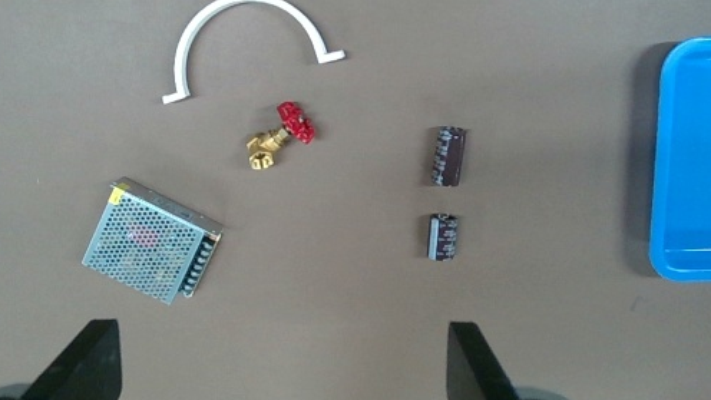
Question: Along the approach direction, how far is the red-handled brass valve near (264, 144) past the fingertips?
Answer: 43.4 cm.

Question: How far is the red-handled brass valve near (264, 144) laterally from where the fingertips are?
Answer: 4.8 cm to the left.

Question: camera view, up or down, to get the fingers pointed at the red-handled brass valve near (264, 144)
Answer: Up.

